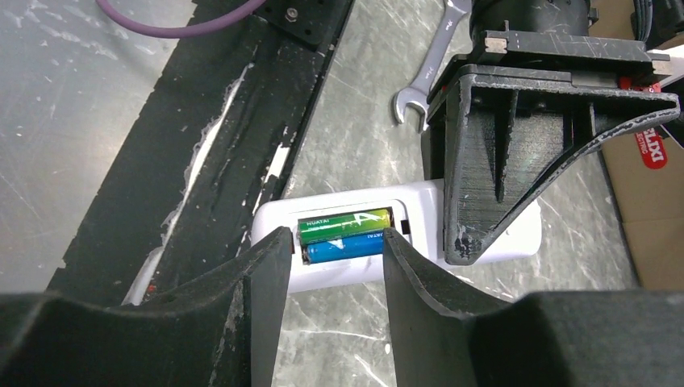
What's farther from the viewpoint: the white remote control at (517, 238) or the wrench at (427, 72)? the wrench
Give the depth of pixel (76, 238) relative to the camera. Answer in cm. 23.3 cm
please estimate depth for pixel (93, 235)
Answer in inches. 9.3 in
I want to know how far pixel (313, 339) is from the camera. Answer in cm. 28.8 cm
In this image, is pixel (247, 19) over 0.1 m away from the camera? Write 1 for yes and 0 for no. 1
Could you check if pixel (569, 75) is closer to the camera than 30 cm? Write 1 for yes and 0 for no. 1
